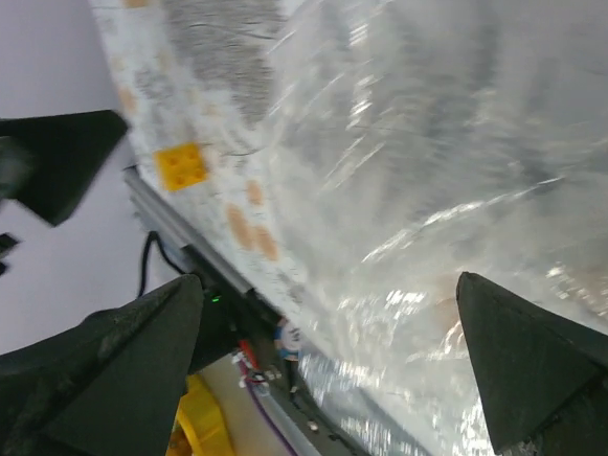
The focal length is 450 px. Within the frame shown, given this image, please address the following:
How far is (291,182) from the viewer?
264 mm

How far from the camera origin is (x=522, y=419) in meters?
0.097

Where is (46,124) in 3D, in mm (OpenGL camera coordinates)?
(-131, 52, -237)

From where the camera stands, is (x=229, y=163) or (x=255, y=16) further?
(x=229, y=163)

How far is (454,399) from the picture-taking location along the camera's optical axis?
21.3 cm

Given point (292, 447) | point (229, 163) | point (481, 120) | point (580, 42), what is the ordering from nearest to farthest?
point (580, 42)
point (481, 120)
point (229, 163)
point (292, 447)

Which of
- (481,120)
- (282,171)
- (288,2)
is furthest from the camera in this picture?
(282,171)

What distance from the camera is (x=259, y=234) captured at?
0.334 m

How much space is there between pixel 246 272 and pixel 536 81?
29.4 cm

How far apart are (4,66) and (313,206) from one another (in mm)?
464

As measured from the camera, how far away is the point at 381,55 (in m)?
0.170

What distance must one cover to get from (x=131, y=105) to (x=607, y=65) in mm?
461

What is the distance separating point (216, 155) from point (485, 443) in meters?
0.256

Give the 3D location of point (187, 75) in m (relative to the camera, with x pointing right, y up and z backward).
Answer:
(-0.083, 0.109, -0.329)

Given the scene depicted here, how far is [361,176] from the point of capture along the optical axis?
0.208m

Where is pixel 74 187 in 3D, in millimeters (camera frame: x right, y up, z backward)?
(-122, 22, -249)

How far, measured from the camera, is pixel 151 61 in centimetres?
38.2

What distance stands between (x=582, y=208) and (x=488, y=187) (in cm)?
3.2

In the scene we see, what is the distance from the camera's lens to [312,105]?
0.219 metres

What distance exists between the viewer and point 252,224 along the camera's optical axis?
33.4 centimetres

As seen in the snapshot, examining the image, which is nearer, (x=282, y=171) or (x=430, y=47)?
(x=430, y=47)

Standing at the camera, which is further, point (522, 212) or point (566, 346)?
point (522, 212)
